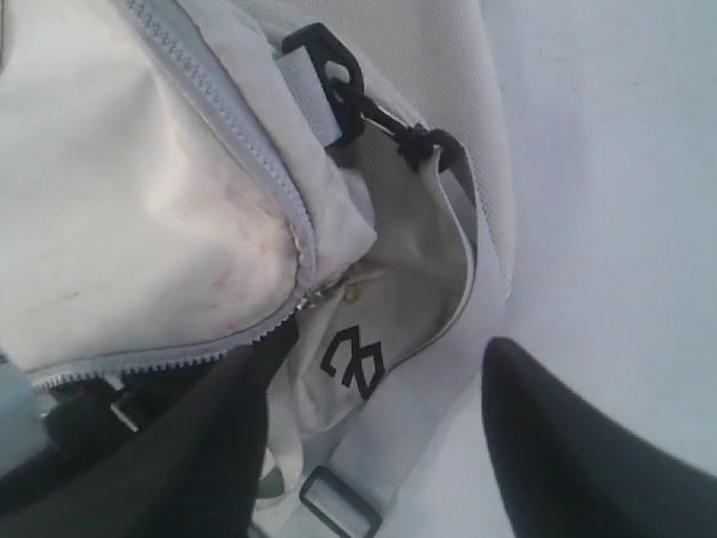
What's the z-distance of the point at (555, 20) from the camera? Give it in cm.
27.1 centimetres

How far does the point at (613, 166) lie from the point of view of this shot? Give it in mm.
267 millimetres

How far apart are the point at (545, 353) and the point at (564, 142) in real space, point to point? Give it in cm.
10.2 centimetres

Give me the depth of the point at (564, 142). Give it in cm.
27.3 centimetres

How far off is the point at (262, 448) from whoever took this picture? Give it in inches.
4.7 inches

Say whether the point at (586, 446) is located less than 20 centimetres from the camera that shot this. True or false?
True

